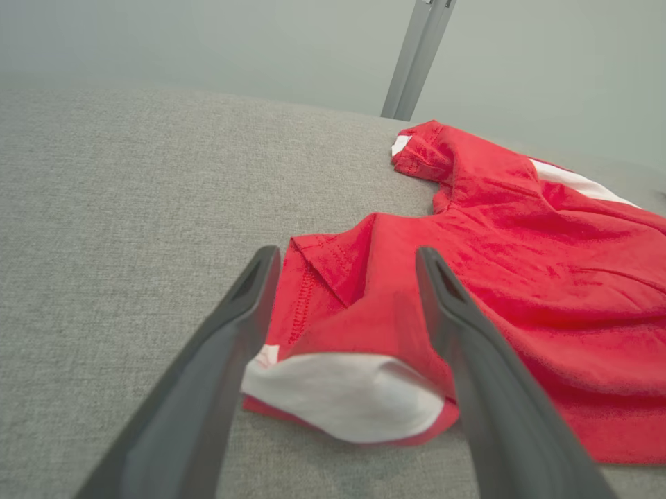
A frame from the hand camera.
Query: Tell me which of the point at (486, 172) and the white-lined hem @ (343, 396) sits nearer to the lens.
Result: the white-lined hem @ (343, 396)
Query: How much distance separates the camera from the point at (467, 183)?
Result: 23.1 centimeters
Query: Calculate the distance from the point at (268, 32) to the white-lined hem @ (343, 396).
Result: 62.1 centimeters
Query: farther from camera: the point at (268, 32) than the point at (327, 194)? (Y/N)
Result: Y
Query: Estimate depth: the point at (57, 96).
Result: 27.1 centimeters
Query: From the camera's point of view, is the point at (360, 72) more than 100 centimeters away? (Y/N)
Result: N
